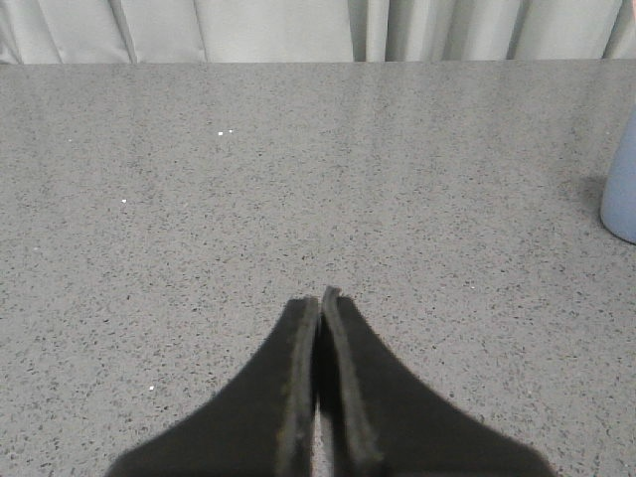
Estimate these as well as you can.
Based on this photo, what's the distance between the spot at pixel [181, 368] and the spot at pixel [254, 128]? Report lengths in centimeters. 29.0 centimeters
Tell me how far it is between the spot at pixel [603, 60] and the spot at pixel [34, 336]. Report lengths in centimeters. 74.7 centimeters
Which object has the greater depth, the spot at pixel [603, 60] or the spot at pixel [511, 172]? the spot at pixel [603, 60]
